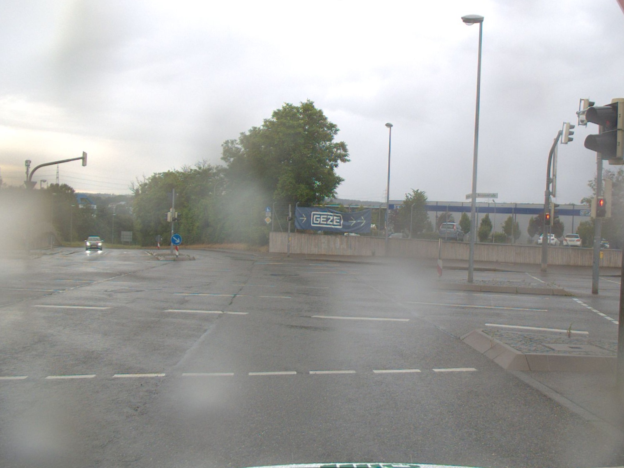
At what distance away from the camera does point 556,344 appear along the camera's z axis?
8.11 m

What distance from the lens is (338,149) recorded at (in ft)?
165

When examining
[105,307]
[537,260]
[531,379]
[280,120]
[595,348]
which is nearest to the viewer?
[531,379]

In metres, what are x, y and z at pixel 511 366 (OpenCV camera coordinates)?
(2.32, 1.47, 7.27)

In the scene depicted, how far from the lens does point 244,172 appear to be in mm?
61536

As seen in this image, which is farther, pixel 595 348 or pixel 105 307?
pixel 105 307

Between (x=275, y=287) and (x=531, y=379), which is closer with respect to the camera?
(x=531, y=379)

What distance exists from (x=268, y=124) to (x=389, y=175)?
46.3ft

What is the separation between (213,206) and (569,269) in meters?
49.0

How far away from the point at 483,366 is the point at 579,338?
2271mm

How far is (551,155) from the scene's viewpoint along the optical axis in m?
30.4

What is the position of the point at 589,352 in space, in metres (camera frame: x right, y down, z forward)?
(3.40, 1.39, 7.61)

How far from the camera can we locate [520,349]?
7.55 meters

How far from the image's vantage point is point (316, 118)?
4857 cm

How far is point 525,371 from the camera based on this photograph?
702 cm

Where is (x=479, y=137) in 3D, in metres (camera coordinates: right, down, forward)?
(5.27, -2.89, 19.66)

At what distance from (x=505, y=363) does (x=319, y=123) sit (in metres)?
43.5

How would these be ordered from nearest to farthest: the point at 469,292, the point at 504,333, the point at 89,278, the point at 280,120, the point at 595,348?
the point at 595,348 < the point at 504,333 < the point at 469,292 < the point at 89,278 < the point at 280,120

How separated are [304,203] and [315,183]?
4.30 meters

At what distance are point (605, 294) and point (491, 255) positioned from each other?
17.1m

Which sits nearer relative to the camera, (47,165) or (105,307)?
(105,307)

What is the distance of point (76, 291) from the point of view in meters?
16.7

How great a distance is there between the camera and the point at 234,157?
2338 inches
